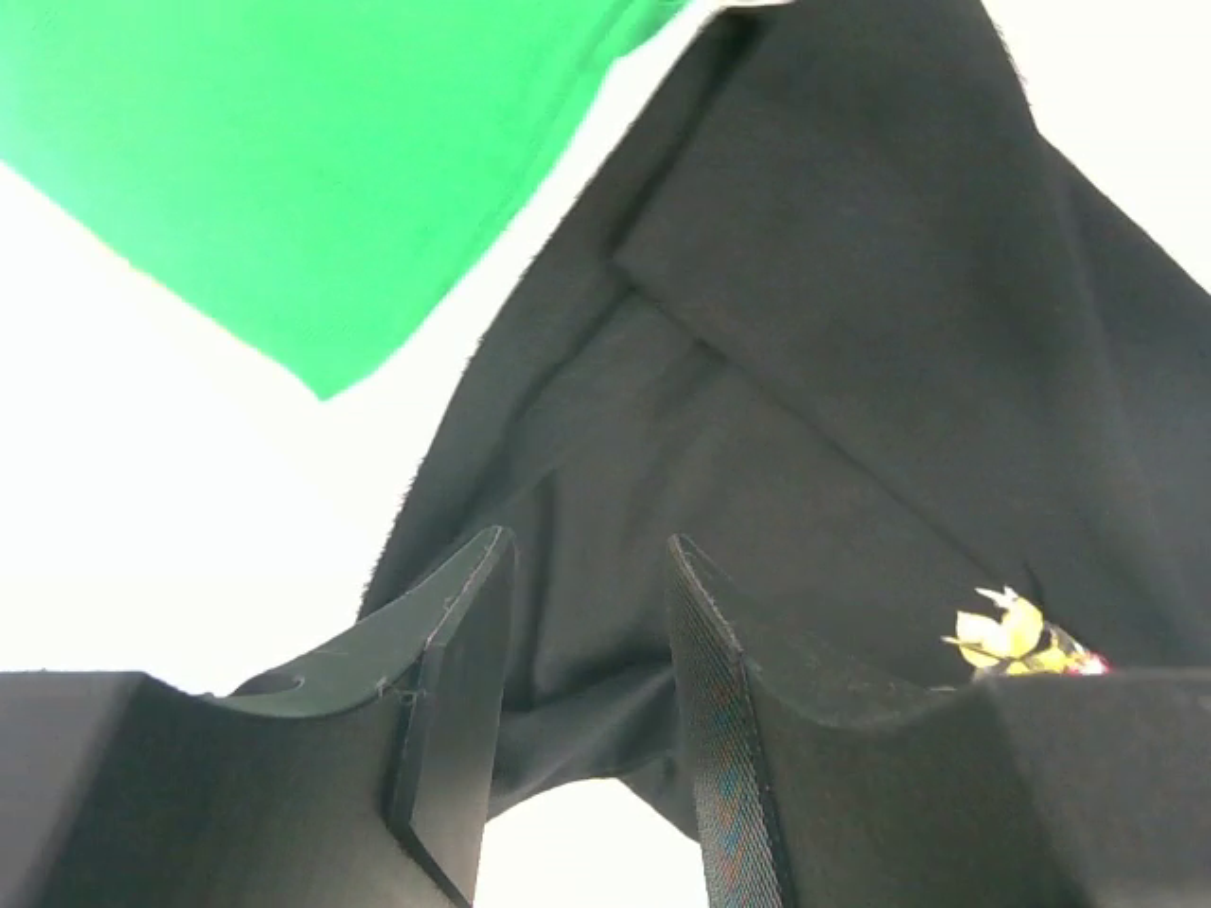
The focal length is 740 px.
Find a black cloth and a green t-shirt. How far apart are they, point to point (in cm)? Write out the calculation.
Black cloth: at (839, 335), depth ≈ 25.4 cm
Green t-shirt: at (305, 161), depth ≈ 20.8 cm
Difference across the image ≈ 17.1 cm
Depth difference = 25.4 - 20.8 = 4.6 cm
Distance = √(difference across the image² + depth difference²) = √(17.1² + 4.6²) = 17.7 cm
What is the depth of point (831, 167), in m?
0.236
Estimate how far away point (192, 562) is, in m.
0.268
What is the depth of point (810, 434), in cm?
26.4
